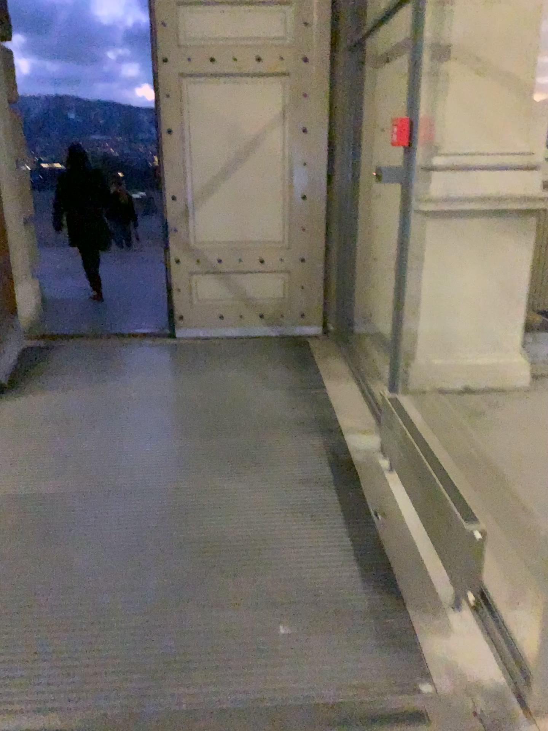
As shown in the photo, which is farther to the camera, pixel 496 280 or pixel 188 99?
pixel 188 99

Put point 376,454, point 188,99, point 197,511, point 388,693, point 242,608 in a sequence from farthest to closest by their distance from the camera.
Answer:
point 188,99 > point 376,454 > point 197,511 > point 242,608 > point 388,693

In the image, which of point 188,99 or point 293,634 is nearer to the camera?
point 293,634

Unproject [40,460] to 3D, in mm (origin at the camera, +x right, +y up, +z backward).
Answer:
(-1219, -535, -3176)

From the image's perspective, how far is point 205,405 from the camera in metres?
3.82

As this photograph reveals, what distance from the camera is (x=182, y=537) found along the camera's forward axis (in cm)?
256

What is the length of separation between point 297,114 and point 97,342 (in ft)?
8.12

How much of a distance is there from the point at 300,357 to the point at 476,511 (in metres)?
2.18

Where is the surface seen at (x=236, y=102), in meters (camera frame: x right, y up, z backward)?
(-0.29, 2.07, -4.93)

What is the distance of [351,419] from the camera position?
3590mm

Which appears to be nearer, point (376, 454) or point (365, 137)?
point (376, 454)

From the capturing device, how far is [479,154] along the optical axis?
385 cm

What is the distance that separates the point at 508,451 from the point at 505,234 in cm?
151

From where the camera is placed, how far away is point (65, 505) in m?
2.78

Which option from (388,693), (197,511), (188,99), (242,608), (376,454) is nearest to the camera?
(388,693)

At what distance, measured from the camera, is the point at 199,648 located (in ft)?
6.56

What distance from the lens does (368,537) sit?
2.56m

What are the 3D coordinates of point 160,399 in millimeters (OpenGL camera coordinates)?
(-728, -272, -3908)

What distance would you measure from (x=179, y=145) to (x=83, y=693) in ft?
13.7

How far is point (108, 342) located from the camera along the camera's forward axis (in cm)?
497

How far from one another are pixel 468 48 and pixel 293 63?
160 centimetres

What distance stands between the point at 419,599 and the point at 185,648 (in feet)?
2.78

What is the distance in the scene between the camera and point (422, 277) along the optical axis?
13.3 feet
